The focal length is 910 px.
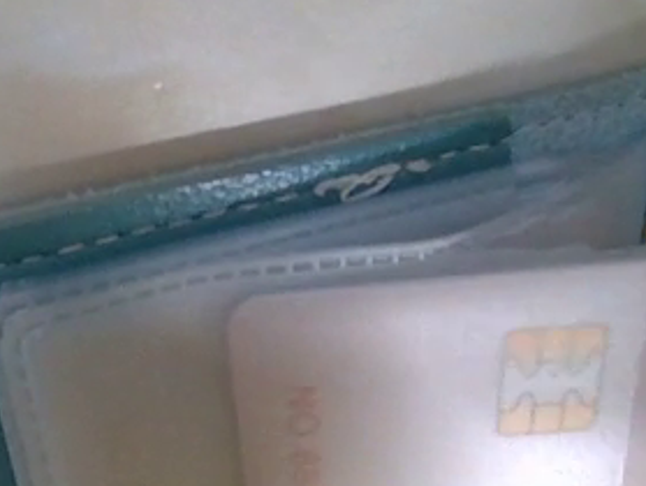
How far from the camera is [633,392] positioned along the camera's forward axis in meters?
0.083

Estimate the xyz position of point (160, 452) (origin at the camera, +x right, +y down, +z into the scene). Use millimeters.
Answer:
(-14, 18, 77)

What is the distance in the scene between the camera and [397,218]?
0.260 feet

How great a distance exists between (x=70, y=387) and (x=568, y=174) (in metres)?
0.048

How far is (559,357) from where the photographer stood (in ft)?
0.267

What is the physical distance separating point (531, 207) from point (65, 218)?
0.041 m

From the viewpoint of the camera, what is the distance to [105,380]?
0.072 m

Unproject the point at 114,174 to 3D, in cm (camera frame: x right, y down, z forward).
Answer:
(-1.7, -0.5, 7.2)

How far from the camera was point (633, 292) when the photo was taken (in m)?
0.079

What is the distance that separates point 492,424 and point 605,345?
0.040ft

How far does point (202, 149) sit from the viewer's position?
75 mm

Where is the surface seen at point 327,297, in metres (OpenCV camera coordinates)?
(0.000, 0.005, 0.076)

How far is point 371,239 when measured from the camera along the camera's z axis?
7.8 cm

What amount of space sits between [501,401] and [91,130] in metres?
0.043

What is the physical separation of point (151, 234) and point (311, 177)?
0.014 metres

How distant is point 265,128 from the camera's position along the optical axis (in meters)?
0.077

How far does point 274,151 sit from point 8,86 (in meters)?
0.022

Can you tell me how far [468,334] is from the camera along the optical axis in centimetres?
8.0
